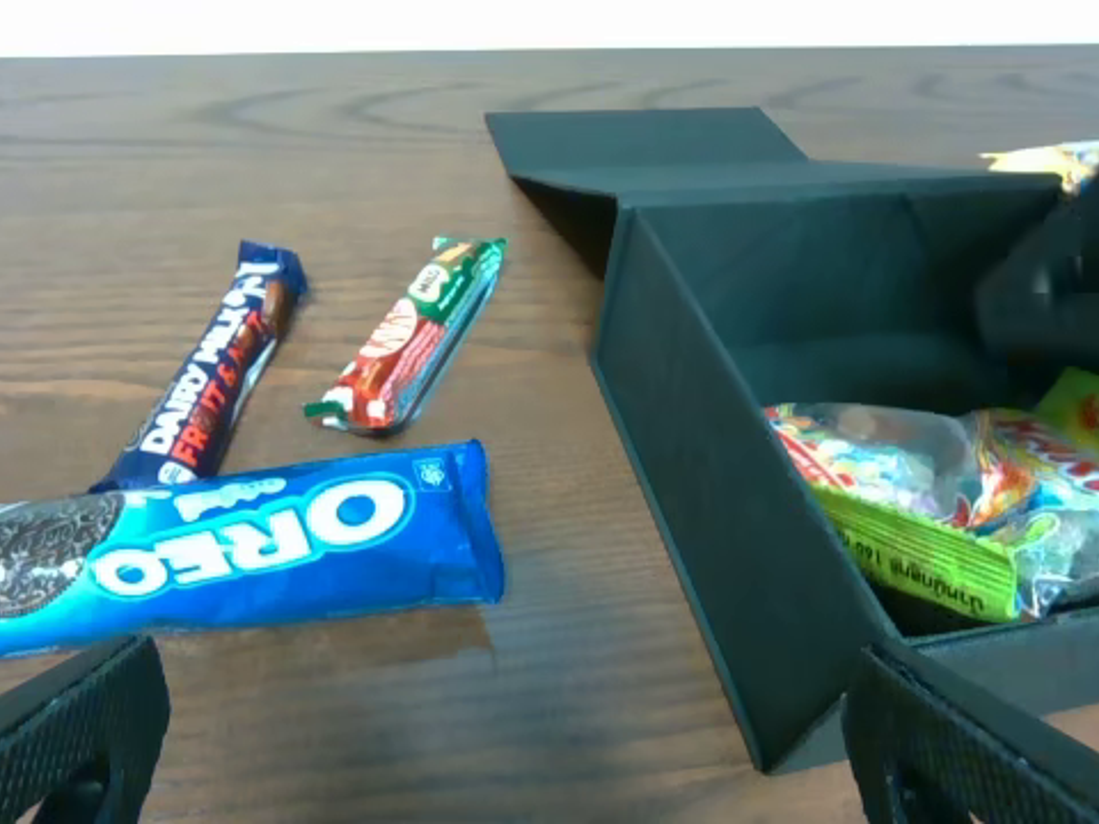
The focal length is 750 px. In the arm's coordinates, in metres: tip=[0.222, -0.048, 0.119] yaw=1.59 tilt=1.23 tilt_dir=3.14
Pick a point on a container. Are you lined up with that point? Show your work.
Container: at (692, 458)
Spot straight below the gripper: below the image
Gap right in the image ≈ 0.070 m
Gap up in the image ≈ 0.118 m
Image right, in the arm's axes = (cos(yaw), sin(yaw)) = (cos(1.59), sin(1.59)) = (-0.019, 1.000)
Image up, in the arm's axes = (-sin(yaw), cos(yaw)) = (-1.000, -0.019)
Move = gap right × image right + gap up × image up = 0.070 × (-0.019, 1.000) + 0.118 × (-1.000, -0.019) = (-0.119, 0.068) m
Target = tip + move = (0.222, -0.048) + (-0.119, 0.068) = (0.103, 0.020) m
Distance to move = √((-0.119)² + 0.068²) = 0.137 m
Lined up (within 0.02 m)? 0.137 ≥ 0.02, so no
